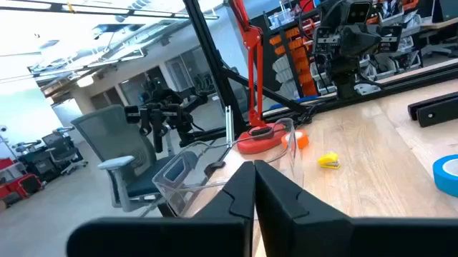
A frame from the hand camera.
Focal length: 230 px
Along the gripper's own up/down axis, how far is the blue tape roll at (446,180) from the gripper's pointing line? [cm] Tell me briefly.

Approximately 10.1 cm down.

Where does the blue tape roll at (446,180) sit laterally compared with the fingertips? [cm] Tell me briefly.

Maybe 25.2 cm to the right.

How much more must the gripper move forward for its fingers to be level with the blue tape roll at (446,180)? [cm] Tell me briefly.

Close to 14.5 cm.

